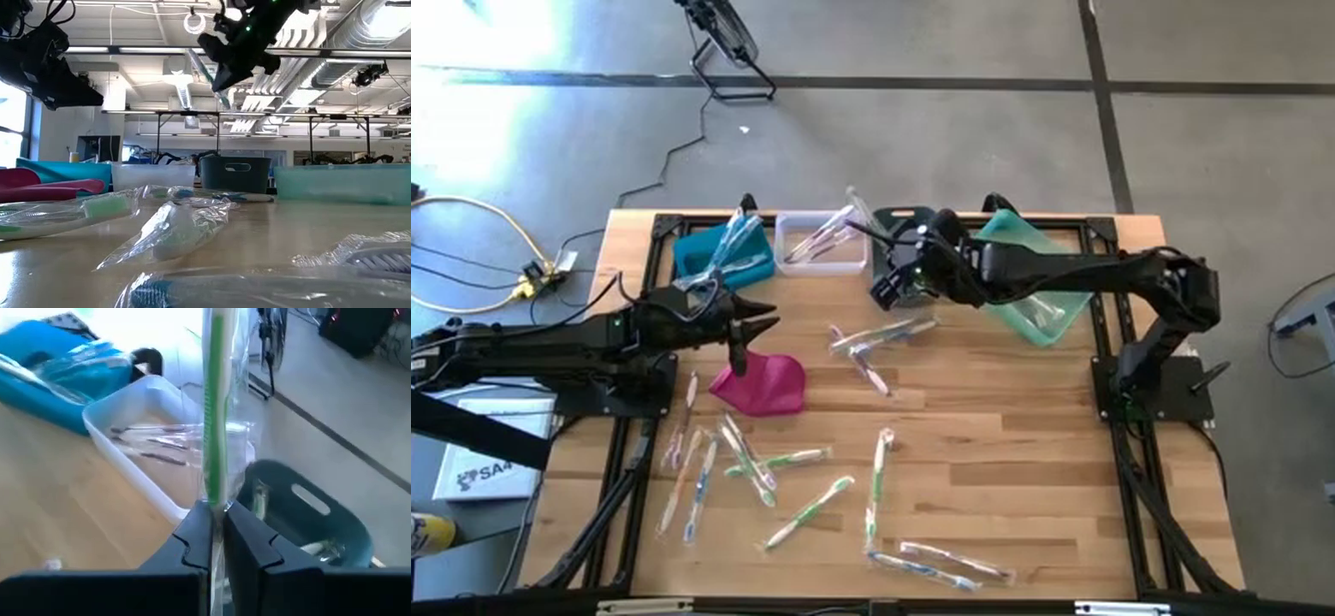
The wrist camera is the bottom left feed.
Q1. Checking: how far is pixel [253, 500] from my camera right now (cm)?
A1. approx. 33.3 centimeters

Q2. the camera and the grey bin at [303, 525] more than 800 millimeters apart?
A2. no

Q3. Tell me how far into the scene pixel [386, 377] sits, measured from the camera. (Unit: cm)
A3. approx. 233.2 centimeters

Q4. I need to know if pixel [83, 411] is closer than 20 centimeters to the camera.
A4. no

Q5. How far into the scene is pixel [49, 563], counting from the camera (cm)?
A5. approx. 26.9 centimeters

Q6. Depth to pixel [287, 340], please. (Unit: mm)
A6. approx. 2394 millimeters

